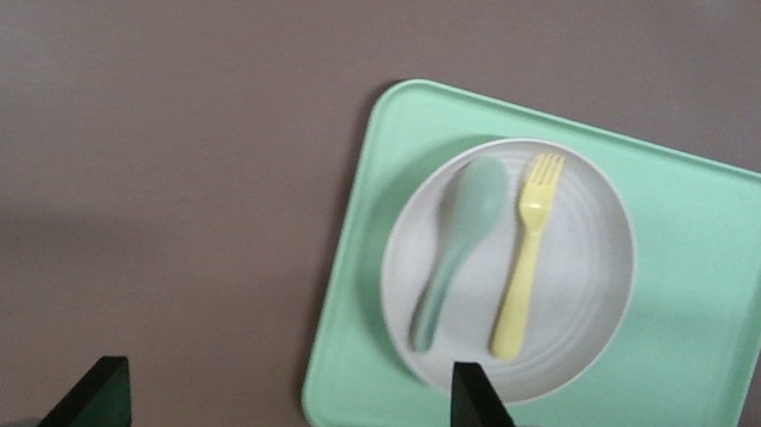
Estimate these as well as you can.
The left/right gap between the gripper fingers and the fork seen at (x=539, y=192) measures 16.5 centimeters to the right.
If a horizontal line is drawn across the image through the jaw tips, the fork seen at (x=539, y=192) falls above it.
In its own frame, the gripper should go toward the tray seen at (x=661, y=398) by 29.3 centimeters to the right and 14.3 centimeters down.
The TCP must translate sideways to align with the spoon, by 12.0 centimeters to the right.
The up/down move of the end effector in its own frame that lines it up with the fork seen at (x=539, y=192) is 3.6 centimeters up.
